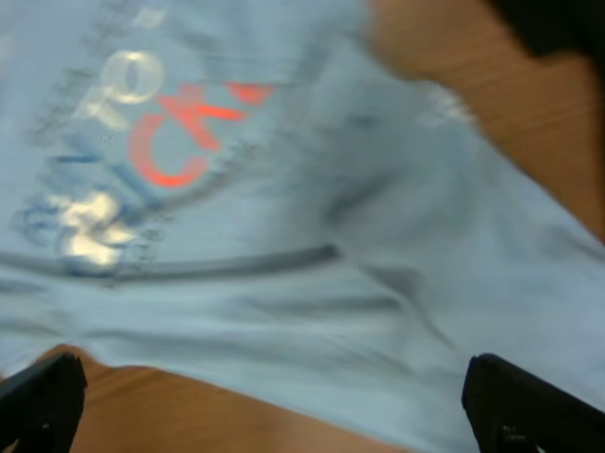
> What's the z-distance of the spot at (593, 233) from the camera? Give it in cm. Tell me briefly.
The spot at (593, 233) is at a depth of 31.7 cm.
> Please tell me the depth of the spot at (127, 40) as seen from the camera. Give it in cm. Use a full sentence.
Measured from the camera, the spot at (127, 40) is 30.0 cm away.
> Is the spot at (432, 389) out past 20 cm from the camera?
yep
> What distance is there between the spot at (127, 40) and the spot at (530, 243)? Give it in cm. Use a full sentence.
The direct distance between the spot at (127, 40) and the spot at (530, 243) works out to 34.3 cm.
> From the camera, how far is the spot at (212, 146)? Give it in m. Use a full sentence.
In camera coordinates, the spot at (212, 146) has a depth of 0.319 m.
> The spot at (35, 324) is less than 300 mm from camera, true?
nope
